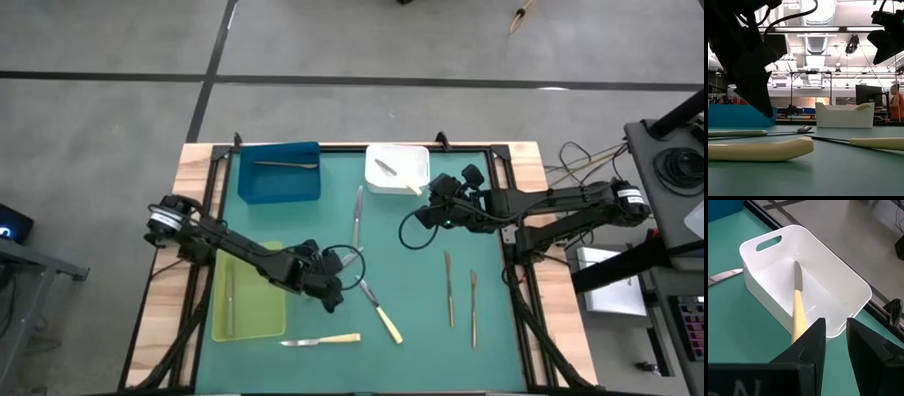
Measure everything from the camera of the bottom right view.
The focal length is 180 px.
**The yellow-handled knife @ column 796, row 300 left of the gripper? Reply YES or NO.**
YES

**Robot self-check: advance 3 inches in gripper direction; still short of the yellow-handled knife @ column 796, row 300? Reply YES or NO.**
YES

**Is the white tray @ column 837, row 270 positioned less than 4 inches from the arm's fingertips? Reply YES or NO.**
NO

